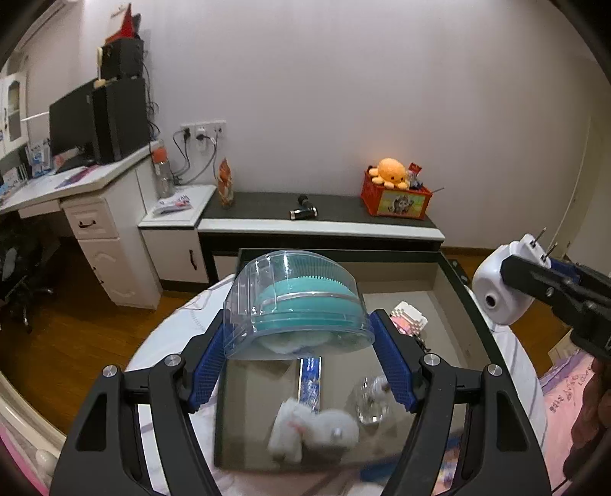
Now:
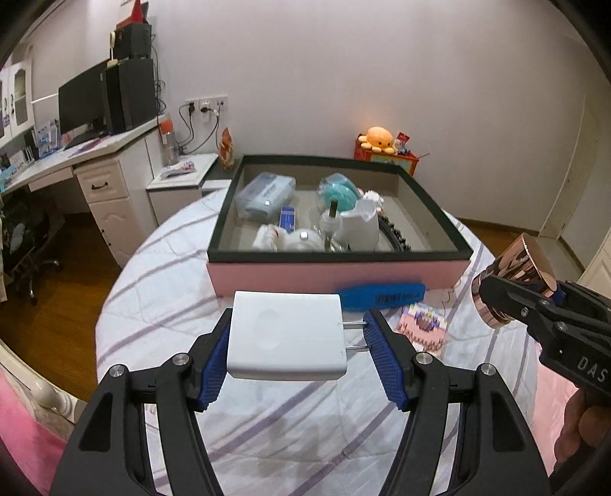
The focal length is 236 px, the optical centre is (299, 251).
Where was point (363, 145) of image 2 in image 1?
[374, 180]
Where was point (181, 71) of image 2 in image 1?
[175, 93]
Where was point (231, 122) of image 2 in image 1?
[230, 153]
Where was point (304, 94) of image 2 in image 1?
[310, 121]
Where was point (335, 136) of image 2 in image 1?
[343, 168]
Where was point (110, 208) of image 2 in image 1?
[100, 246]
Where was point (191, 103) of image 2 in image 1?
[186, 129]
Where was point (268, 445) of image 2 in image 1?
out of view
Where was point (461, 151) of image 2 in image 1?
[473, 179]
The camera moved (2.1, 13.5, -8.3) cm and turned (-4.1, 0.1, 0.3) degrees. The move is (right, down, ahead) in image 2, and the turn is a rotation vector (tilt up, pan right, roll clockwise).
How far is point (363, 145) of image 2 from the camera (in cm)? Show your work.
Same point in image 1: (374, 180)
Lens distortion: too large to triangulate
Depth by eye ~ 108.5 cm
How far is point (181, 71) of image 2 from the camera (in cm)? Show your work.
Same point in image 1: (175, 93)
Lens distortion: too large to triangulate
Depth by eye ~ 87.9 cm
